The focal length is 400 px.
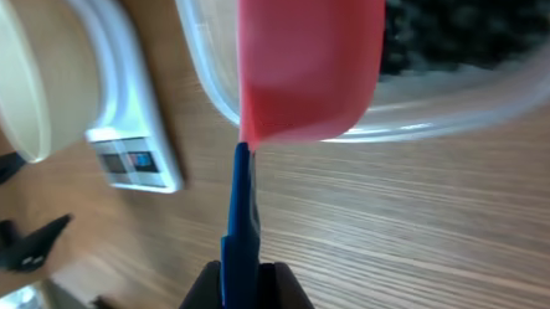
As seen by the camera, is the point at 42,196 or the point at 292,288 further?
the point at 42,196

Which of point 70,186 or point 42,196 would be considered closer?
point 70,186

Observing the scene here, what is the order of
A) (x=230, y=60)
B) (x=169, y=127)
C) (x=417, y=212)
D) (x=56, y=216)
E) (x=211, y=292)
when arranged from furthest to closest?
(x=56, y=216)
(x=169, y=127)
(x=417, y=212)
(x=230, y=60)
(x=211, y=292)

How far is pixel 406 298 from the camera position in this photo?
26.1 centimetres

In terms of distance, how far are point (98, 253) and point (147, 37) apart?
464 mm

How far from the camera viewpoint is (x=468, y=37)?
0.491ft

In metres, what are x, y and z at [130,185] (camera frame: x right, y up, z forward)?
(-0.163, -0.035, 0.447)

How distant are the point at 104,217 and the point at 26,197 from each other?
48.7 centimetres

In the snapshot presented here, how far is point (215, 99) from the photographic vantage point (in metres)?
0.199

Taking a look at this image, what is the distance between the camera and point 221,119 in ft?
1.060

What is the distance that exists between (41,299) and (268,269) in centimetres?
219.0

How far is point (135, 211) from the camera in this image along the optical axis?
19.93 inches

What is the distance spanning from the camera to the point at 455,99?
132mm

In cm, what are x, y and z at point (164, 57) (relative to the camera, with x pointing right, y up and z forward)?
(-9.8, 8.6, 34.8)

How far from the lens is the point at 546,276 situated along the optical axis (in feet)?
0.655

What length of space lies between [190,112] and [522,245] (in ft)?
0.839

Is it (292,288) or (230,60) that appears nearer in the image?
(292,288)

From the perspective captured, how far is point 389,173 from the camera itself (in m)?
0.237

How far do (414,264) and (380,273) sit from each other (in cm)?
2.8

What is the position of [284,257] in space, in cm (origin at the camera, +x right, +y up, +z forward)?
(0.7, -8.3, 33.1)

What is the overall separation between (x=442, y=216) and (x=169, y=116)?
0.253 m

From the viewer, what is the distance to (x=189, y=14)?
192 millimetres

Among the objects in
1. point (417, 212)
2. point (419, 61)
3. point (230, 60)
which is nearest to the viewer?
point (419, 61)
